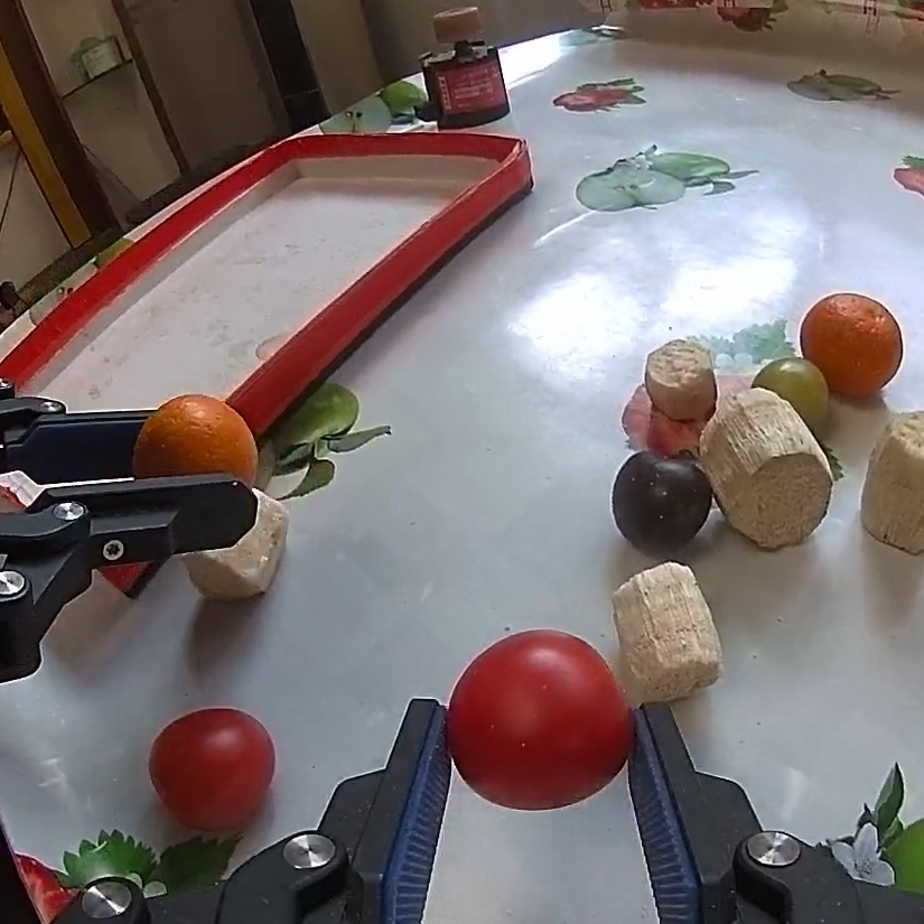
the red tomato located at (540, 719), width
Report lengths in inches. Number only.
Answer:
1.2
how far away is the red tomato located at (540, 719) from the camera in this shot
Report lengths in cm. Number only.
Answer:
10.7
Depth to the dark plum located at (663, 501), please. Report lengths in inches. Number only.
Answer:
7.1
